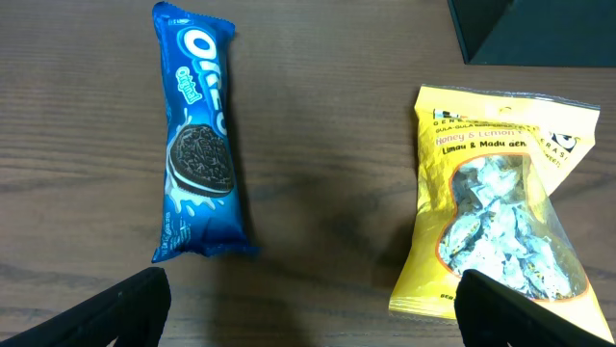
To line up with the blue Oreo pack at pixel (202, 213), the gripper must shift left.
In the photo, the yellow sweet bag at pixel (505, 141) is found to the right of the gripper.
In the gripper's camera frame, the direction toward the yellow sweet bag at pixel (505, 141) is up.
Counting only the direction the gripper points, the yellow sweet bag at pixel (505, 141) is ahead of the jaw tips by 9.9 centimeters.
